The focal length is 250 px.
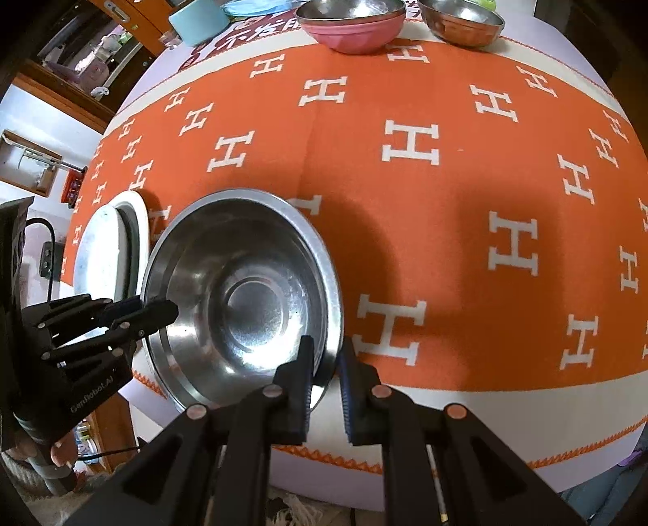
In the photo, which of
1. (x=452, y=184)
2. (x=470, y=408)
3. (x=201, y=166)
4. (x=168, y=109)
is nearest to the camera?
(x=470, y=408)

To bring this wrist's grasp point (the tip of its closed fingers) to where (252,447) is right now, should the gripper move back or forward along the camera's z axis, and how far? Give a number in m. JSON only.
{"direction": "back", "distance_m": 0.078}

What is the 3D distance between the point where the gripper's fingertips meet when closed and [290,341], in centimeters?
4.5

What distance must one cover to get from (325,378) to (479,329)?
11.0cm

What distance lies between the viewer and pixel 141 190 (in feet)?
0.82

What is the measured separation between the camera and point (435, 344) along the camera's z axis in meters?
0.15

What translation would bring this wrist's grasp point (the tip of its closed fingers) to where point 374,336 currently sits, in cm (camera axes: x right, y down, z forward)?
(3.2, 0.3, 3.2)

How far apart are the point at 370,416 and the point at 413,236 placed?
0.13m

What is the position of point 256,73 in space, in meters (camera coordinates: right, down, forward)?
(-0.089, -0.266, 0.229)

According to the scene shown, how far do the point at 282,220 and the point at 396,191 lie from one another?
9.1cm

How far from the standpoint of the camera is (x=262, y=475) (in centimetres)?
4.5

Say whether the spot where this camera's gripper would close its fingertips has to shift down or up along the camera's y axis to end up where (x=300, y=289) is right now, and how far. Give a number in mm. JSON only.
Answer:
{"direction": "up", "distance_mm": 29}

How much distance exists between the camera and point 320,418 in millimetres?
162

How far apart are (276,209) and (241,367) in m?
0.12

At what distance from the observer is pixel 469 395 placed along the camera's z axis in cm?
13.8

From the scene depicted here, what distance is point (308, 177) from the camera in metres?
0.19

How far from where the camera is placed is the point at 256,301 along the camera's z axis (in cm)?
17.5

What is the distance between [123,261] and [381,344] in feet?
0.84

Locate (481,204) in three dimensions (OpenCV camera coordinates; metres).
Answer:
(0.116, -0.055, 0.151)

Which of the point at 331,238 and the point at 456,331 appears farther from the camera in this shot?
the point at 331,238

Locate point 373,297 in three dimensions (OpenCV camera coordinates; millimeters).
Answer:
(32, 13, 164)

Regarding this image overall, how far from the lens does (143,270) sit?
0.20m

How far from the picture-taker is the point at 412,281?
0.16 m

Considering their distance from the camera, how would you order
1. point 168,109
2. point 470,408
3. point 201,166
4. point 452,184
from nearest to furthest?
point 470,408 < point 452,184 < point 201,166 < point 168,109

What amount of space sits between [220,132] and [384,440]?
0.978ft

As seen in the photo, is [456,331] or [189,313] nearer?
[456,331]

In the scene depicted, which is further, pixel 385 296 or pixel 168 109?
pixel 168 109
